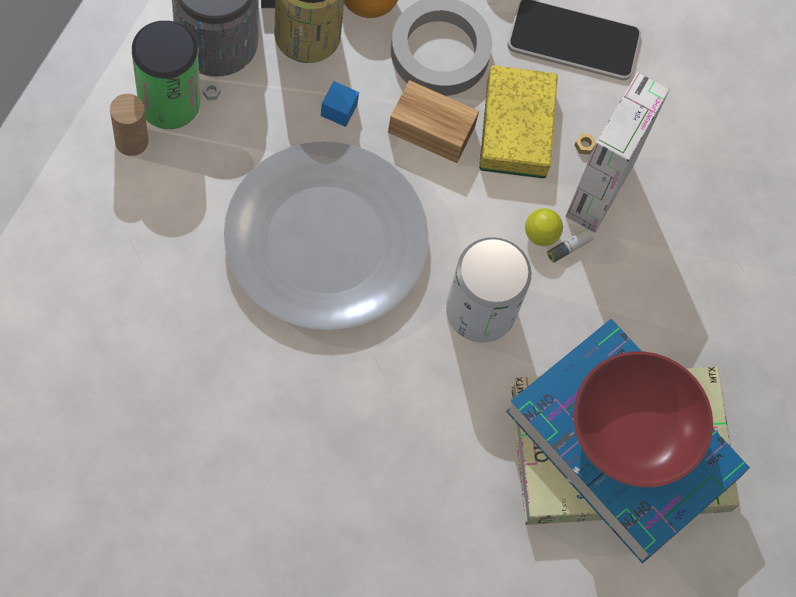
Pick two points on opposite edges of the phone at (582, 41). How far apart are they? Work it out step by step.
True size ≈ 14.0 cm
Endpoints: (513, 23), (636, 55)
Apparent size = √((636 - 513)² + (55 - 23)²) = 127 px
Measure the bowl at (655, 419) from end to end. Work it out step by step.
True size ≈ 13.3 cm
Endpoints: (574, 419), (712, 419)
Apparent size = 712 - 574 = 138 px
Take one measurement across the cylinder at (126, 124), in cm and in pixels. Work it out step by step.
True size ≈ 3.3 cm
Endpoints: (113, 127), (145, 122)
Apparent size = √((145 - 113)² + (127 - 122)²) = 32 px
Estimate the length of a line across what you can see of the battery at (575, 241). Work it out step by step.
True size ≈ 5.3 cm
Endpoints: (548, 257), (590, 233)
Apparent size = √((590 - 548)² + (257 - 233)²) = 48 px
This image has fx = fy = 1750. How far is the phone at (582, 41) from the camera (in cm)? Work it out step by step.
Depth = focal length × true size / apparent size = 1750 × 14.0 / 127 = 192.9 cm
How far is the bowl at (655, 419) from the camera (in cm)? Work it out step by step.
Depth = focal length × true size / apparent size = 1750 × 13.3 / 138 = 168.7 cm
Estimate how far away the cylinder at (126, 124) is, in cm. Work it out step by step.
Depth = focal length × true size / apparent size = 1750 × 3.3 / 32 = 180.5 cm
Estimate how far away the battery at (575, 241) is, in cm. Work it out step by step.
Depth = focal length × true size / apparent size = 1750 × 5.3 / 48 = 193.2 cm
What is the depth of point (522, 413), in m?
1.711
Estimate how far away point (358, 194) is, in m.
1.849
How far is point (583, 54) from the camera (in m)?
1.928
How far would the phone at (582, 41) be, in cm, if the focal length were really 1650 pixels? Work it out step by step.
Depth = focal length × true size / apparent size = 1650 × 14.0 / 127 = 181.9 cm
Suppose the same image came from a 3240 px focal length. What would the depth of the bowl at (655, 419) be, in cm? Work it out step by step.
Depth = focal length × true size / apparent size = 3240 × 13.3 / 138 = 312.3 cm
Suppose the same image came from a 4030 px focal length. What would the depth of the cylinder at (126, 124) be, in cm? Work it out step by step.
Depth = focal length × true size / apparent size = 4030 × 3.3 / 32 = 415.6 cm
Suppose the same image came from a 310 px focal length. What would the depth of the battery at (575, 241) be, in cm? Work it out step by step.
Depth = focal length × true size / apparent size = 310 × 5.3 / 48 = 34.2 cm
